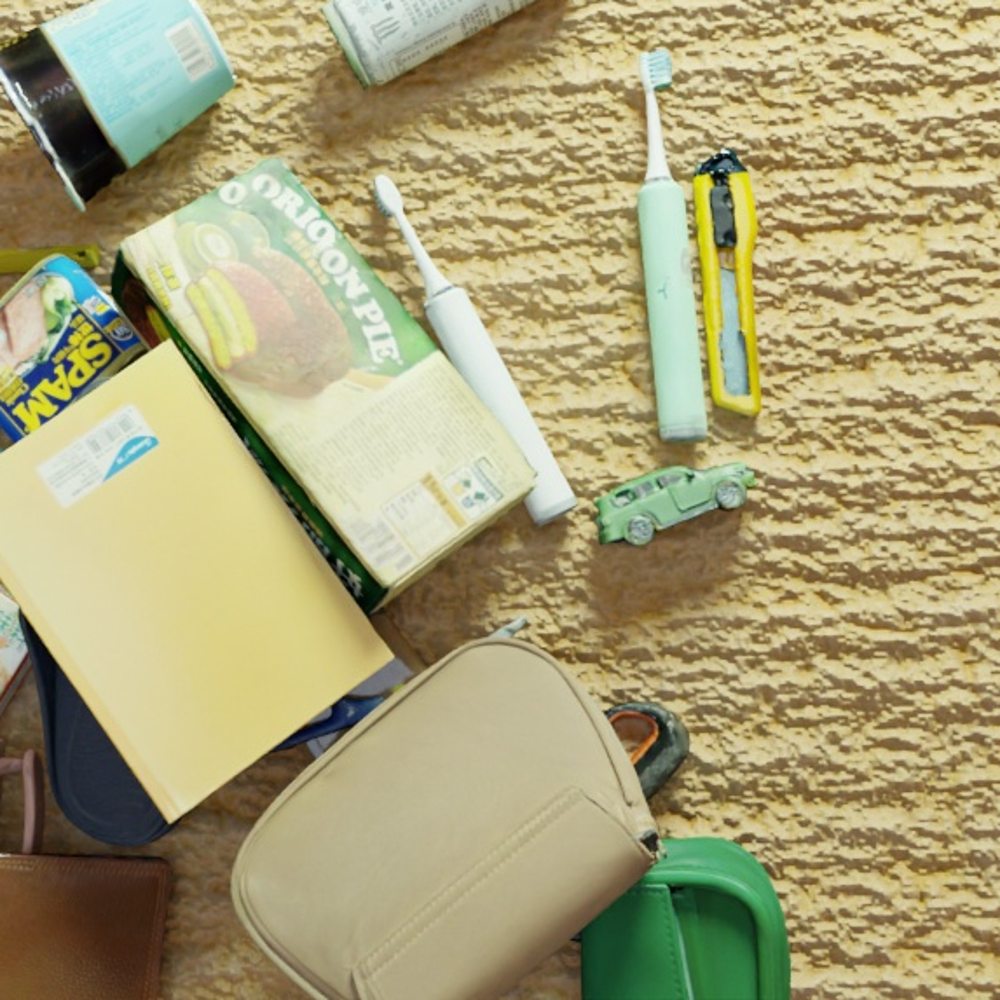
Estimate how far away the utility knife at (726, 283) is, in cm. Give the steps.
Edges: (721, 149), (743, 416)
Physical size parallel to the image plane ≈ 14.9 cm
Apparent size = √((743 - 721)² + (416 - 149)²) = 268 px
Focal length ≈ 1600 px
Distance from the camera = focal length · physical size / apparent size = 1600 · 14.9 / 268 = 89.0 cm
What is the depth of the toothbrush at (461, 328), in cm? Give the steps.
Edges: (378, 176), (558, 518)
Physical size parallel to the image plane ≈ 21.9 cm
Apparent size = √((558 - 378)² + (518 - 176)²) = 386 px
Distance from the camera = focal length · physical size / apparent size = 1600 · 21.9 / 386 = 90.8 cm
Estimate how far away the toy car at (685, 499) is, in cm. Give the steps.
Edges: (597, 533), (754, 472)
Physical size parallel to the image plane ≈ 9.1 cm
Apparent size = √((754 - 597)² + (533 - 472)²) = 168 px
Distance from the camera = focal length · physical size / apparent size = 1600 · 9.1 / 168 = 86.7 cm
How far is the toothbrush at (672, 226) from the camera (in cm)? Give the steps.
Edges: (645, 53), (685, 443)
Physical size parallel to the image plane ≈ 22.0 cm
Apparent size = √((685 - 645)² + (443 - 53)²) = 392 px
Distance from the camera = focal length · physical size / apparent size = 1600 · 22.0 / 392 = 89.8 cm
